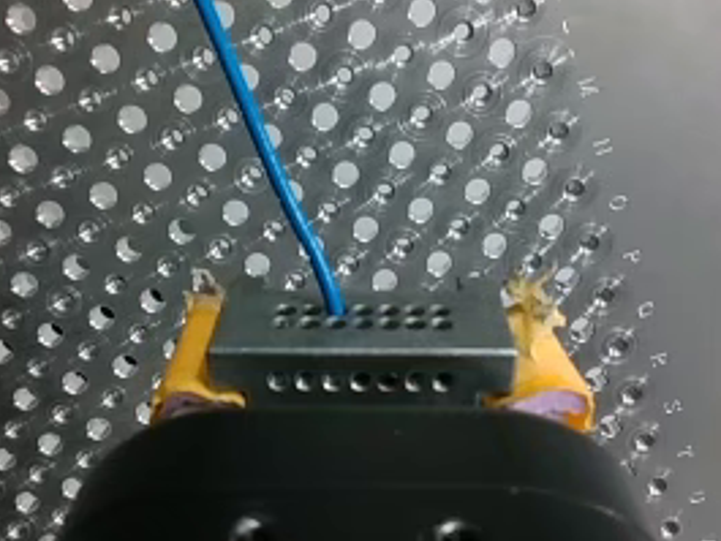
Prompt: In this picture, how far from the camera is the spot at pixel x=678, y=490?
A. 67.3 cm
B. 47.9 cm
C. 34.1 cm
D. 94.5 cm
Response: C. 34.1 cm

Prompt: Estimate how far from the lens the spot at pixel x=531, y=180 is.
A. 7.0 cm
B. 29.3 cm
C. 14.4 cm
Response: B. 29.3 cm

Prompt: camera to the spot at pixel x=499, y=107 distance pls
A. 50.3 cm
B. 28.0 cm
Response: B. 28.0 cm

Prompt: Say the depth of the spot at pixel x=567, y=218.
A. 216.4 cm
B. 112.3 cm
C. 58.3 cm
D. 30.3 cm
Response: D. 30.3 cm

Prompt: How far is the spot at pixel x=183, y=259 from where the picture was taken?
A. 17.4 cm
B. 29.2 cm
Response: B. 29.2 cm

